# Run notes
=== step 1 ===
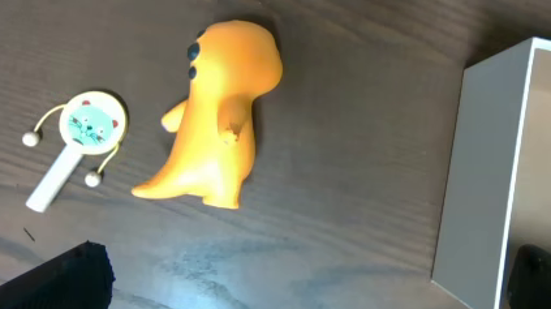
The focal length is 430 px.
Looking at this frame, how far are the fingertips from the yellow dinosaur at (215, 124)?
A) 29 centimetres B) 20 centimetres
B)
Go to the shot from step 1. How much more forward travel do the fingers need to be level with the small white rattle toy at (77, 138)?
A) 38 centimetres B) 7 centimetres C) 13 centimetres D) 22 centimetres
D)
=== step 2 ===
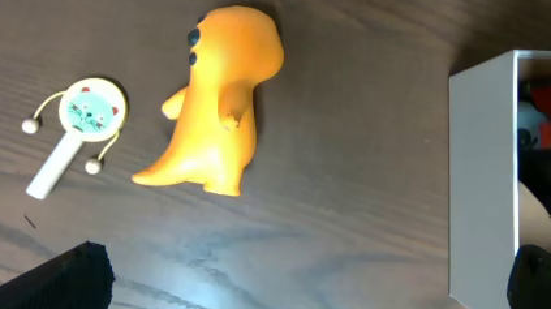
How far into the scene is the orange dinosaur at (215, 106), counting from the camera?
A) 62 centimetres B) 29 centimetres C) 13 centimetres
B)
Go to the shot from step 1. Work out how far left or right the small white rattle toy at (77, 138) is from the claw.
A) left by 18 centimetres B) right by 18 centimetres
A)
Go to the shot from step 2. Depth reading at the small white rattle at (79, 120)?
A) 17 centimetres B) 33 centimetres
B)
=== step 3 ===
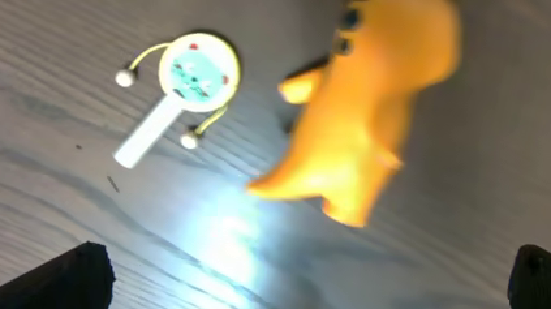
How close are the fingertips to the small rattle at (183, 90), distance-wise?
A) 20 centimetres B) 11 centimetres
A)
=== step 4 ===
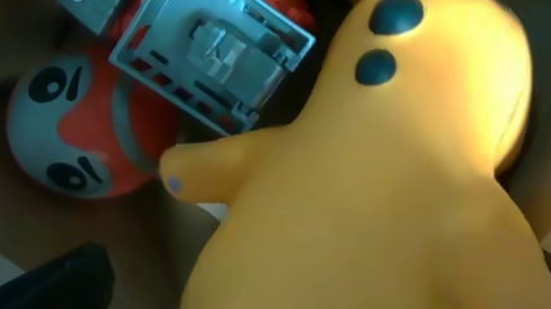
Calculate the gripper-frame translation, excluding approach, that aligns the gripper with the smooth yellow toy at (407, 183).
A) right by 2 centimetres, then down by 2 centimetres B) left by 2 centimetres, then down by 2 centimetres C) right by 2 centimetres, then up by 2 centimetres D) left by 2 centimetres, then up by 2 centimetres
C)
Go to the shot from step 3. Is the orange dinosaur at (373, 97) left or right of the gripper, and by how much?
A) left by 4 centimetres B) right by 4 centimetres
B)
